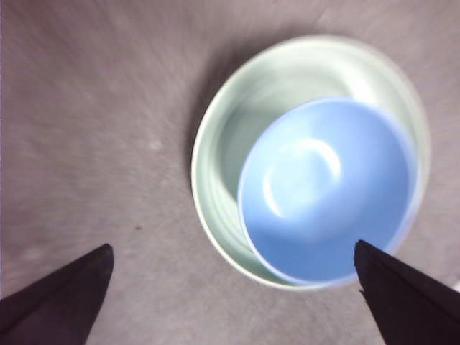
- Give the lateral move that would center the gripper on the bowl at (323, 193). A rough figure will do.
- 8 centimeters to the right
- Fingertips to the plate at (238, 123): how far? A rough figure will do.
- 16 centimeters
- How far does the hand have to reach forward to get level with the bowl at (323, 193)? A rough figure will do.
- 15 centimeters
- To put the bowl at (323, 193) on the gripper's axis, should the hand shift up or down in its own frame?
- down
